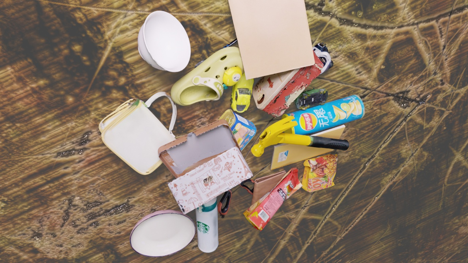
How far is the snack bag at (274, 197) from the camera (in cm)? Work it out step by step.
Endpoints: (245, 218), (297, 170)
Actual size ≈ 21.2 cm
Size in the image = √((297 − 245)² + (218 − 170)²) = 71 px
Focal length ≈ 340 px
Distance = focal length × actual size / size in the image = 340 × 21.2 / 71 = 101.5 cm
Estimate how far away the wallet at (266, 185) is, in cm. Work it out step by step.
Endpoints: (251, 199), (286, 172)
Actual size ≈ 13.3 cm
Size in the image = √((286 − 251)² + (199 − 172)²) = 44 px
Distance = focal length × actual size / size in the image = 340 × 13.3 / 44 = 102.8 cm
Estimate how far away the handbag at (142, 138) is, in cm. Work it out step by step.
Endpoints: (114, 153), (175, 104)
Actual size ≈ 18.2 cm
Size in the image = √((175 − 114)² + (153 − 104)²) = 78 px
Distance = focal length × actual size / size in the image = 340 × 18.2 / 78 = 79.3 cm
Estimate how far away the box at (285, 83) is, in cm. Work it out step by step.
Endpoints: (313, 51), (259, 109)
Actual size ≈ 18.4 cm
Size in the image = √((313 − 259)² + (109 − 51)²) = 79 px
Distance = focal length × actual size / size in the image = 340 × 18.4 / 79 = 79.2 cm
